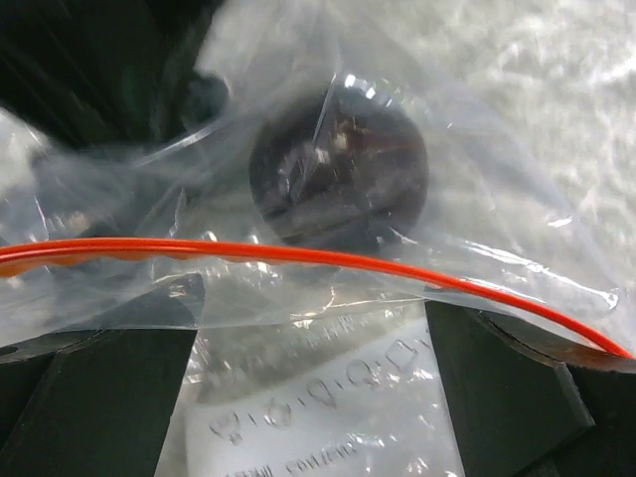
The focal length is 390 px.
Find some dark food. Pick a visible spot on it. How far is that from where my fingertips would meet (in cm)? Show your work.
Where the fingertips would meet: at (312, 285), depth ≈ 14.9 cm
Dark food: at (339, 168), depth ≈ 18.7 cm
Ahead = object depth - fingertip depth = 18.7 - 14.9 = 3.8 cm
Right of the fingertips ≈ 1.2 cm
Down from the fingertips ≈ -5.1 cm
Distance = √(ahead² + right² + down²) = √(3.8² + 1.2² + (-5.1)²) = 6.5 cm
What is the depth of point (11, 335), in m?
0.16
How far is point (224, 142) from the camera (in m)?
0.19
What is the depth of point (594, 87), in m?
0.20
